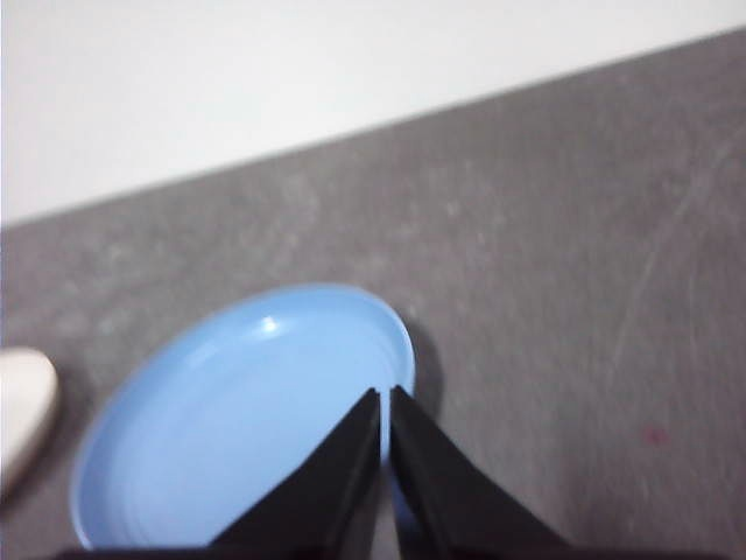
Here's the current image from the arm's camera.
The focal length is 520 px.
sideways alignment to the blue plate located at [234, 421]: Left 3.5 inches
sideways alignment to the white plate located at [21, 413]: Left 10.3 inches
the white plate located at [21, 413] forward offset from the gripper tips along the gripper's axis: 8.5 inches
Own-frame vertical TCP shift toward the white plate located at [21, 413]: Down
